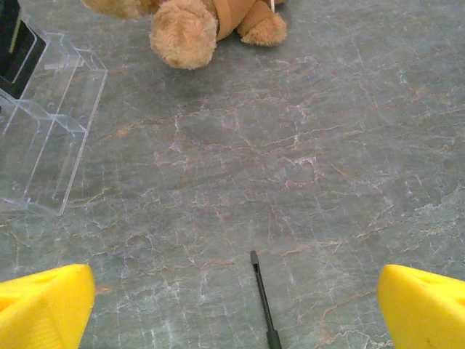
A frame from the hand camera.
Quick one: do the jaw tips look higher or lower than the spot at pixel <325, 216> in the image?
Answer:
lower
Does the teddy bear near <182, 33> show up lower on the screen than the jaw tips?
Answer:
no
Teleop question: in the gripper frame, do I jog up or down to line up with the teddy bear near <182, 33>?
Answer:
up
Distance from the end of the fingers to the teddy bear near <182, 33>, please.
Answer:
~23.1 cm
